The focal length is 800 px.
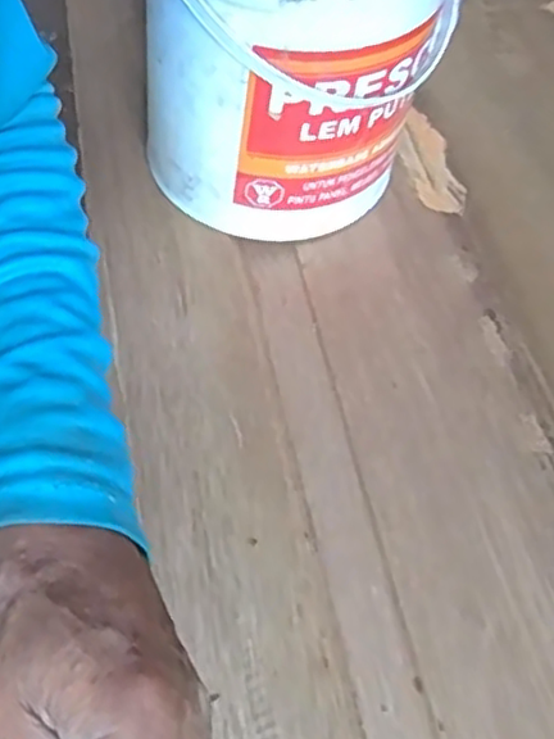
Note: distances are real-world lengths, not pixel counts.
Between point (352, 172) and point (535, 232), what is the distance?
0.14 m

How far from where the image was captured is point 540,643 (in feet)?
1.39

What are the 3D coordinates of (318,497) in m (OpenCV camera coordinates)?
(0.020, 0.066, 0.453)

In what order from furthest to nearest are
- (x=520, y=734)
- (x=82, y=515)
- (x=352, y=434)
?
(x=352, y=434)
(x=520, y=734)
(x=82, y=515)

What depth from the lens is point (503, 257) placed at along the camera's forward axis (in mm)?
544

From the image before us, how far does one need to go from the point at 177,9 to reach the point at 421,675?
0.35 meters

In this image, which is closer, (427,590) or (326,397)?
(427,590)

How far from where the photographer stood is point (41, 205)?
343mm

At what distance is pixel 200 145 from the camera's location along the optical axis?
1.571 ft

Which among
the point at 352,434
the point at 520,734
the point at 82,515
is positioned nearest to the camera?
the point at 82,515

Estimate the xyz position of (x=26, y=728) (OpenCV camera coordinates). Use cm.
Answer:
(-7.4, 10.3, 24.0)

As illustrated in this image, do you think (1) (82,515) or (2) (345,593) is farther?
(2) (345,593)

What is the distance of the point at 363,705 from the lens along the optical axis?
410 mm

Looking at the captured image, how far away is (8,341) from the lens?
1.003 ft

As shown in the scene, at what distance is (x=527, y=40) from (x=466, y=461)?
37.8 centimetres

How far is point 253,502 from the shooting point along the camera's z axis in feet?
1.44

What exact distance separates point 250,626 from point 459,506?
5.08 inches

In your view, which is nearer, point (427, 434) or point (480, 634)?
point (480, 634)

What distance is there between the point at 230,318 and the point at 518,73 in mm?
324

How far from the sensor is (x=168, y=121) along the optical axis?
48.7cm

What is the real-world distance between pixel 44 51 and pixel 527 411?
12.90 inches

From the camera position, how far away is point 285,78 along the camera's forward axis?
1.355ft

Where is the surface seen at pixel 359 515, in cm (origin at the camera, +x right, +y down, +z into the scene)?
(4.0, 7.4, 45.0)
